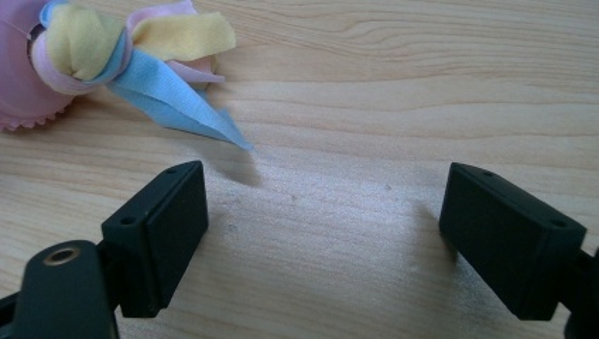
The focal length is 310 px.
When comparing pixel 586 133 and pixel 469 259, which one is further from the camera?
pixel 586 133

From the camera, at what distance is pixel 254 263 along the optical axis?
95 mm

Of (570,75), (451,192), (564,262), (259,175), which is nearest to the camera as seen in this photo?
(564,262)

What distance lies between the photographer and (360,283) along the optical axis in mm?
93

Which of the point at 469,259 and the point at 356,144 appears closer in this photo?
the point at 469,259

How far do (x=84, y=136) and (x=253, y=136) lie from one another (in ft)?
0.21

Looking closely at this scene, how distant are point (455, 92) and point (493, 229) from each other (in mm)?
75

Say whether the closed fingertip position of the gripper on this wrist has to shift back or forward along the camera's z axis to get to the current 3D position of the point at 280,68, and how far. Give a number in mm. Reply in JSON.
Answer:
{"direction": "forward", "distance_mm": 20}

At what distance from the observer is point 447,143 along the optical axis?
0.379 ft

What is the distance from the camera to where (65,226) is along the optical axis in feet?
0.33

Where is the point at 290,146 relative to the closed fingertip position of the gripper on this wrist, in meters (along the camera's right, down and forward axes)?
(-0.012, -0.015, 0.002)

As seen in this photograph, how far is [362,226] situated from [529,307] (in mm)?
47

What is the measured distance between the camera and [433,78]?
130 millimetres

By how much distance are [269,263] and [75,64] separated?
81 mm

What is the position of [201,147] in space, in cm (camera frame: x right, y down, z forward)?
(-3.6, -0.8, 11.4)

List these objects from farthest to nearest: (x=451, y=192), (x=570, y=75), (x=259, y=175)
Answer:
1. (x=570, y=75)
2. (x=259, y=175)
3. (x=451, y=192)

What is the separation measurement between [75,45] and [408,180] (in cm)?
11.0

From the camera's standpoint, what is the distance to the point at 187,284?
92mm

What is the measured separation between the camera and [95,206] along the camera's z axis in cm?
10.3

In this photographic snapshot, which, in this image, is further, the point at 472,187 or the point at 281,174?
the point at 281,174

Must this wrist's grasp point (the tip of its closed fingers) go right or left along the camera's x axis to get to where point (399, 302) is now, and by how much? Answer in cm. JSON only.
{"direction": "right", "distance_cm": 2.1}

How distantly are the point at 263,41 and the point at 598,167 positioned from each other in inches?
5.54

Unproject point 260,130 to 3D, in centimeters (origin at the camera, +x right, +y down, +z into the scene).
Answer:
(-1.5, -1.5, 11.8)

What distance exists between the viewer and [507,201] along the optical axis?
0.07m

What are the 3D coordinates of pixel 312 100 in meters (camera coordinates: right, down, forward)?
(0.006, -0.028, 0.124)

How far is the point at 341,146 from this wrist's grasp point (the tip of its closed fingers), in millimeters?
17

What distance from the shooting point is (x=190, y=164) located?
0.08 m
